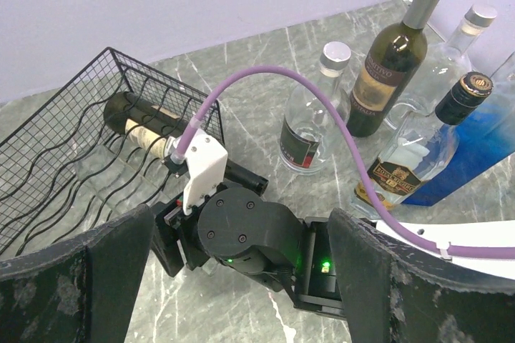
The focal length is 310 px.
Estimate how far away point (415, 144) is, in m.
0.34
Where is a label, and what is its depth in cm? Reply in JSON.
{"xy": [299, 148], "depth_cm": 46.8}
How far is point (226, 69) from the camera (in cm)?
64.8
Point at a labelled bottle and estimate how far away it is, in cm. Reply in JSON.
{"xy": [417, 153], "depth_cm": 34.2}
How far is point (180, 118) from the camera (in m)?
0.50
